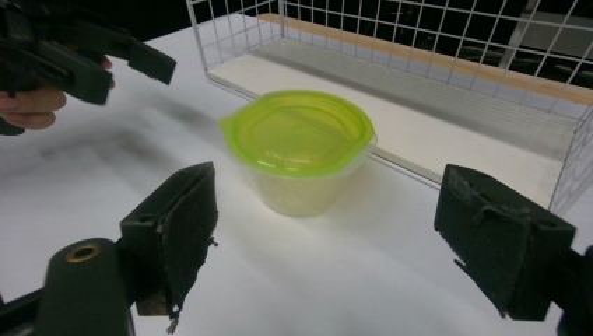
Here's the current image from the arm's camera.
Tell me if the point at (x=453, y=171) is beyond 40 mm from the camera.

yes

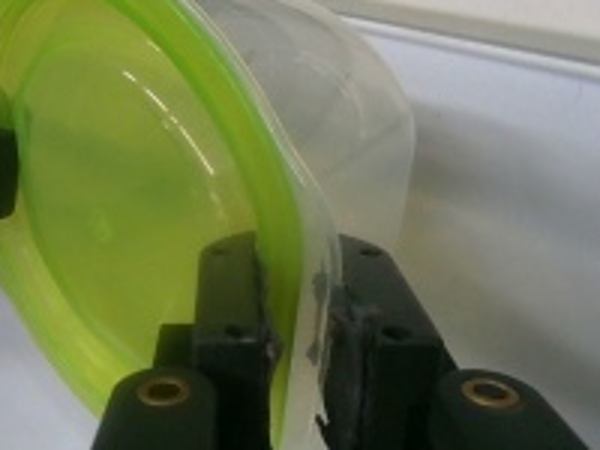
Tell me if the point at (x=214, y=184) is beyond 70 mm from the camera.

yes

